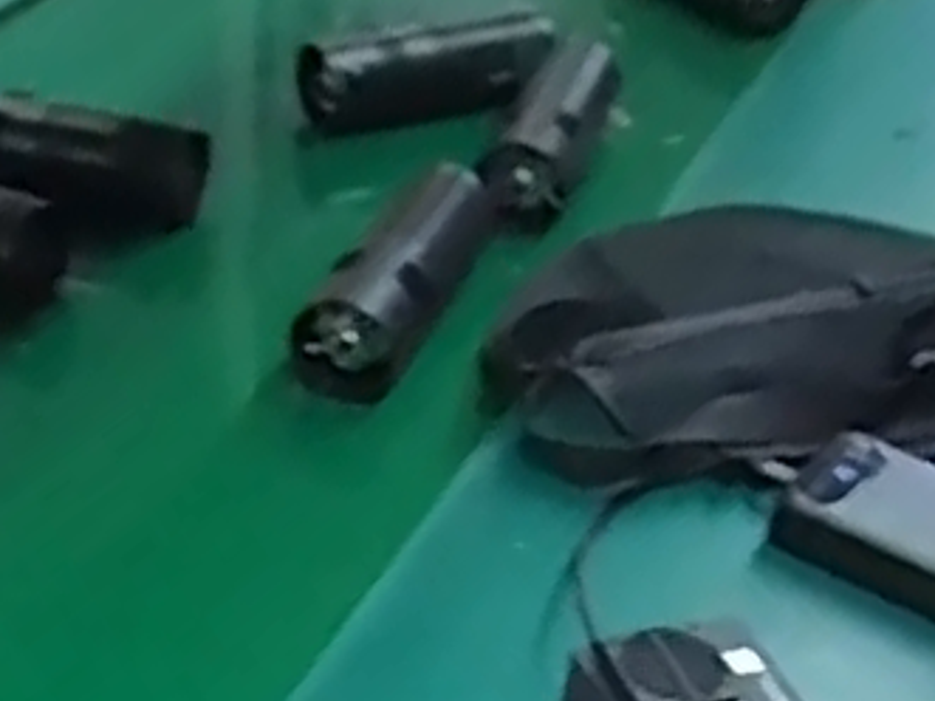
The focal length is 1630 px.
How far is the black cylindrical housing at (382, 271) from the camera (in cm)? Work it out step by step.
Endpoints: (478, 176), (314, 391)
Real size ≈ 14.3 cm
Size in the image = √((478 - 314)² + (391 - 176)²) = 270 px
Distance = focal length · real size / size in the image = 1630 · 14.3 / 270 = 86.3 cm
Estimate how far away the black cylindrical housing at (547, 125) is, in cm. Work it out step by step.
Endpoints: (609, 45), (501, 218)
Real size ≈ 12.6 cm
Size in the image = √((609 - 501)² + (218 - 45)²) = 204 px
Distance = focal length · real size / size in the image = 1630 · 12.6 / 204 = 100.7 cm
